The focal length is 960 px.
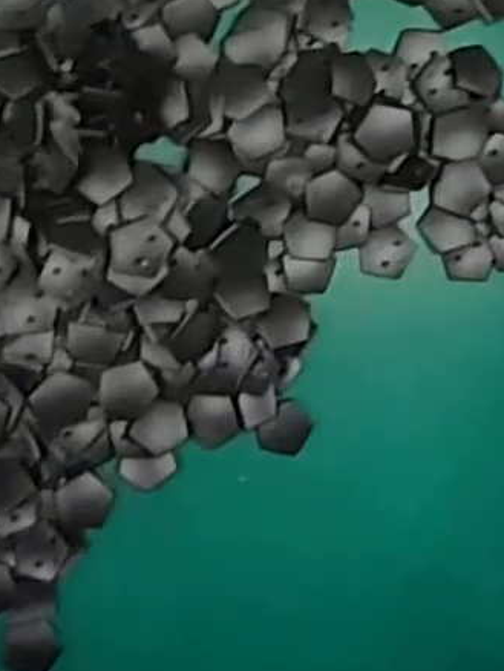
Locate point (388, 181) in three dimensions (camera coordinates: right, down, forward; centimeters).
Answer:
(4.6, -5.2, 31.9)

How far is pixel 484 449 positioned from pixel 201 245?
0.126 metres

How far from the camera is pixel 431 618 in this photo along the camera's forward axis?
1.137ft

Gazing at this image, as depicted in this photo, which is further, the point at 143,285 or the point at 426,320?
the point at 426,320

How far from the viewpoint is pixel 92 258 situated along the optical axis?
0.991 ft

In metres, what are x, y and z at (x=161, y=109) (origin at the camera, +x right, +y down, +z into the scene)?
(-0.029, -0.073, 0.307)

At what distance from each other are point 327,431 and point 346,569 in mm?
49

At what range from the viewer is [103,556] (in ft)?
1.072

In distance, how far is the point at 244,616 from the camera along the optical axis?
33.6cm

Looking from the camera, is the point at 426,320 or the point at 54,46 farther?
the point at 426,320

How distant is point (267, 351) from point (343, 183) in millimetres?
62

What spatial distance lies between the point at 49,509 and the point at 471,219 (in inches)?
6.73

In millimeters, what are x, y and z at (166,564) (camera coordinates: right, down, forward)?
(-29, 77, 330)

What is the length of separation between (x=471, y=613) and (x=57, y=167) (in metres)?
0.210

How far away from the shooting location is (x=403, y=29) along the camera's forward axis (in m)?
0.319

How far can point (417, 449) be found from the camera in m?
0.342

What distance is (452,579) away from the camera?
0.348m

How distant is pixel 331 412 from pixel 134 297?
8.1cm

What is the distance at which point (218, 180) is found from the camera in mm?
315

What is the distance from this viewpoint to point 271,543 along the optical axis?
1.101ft
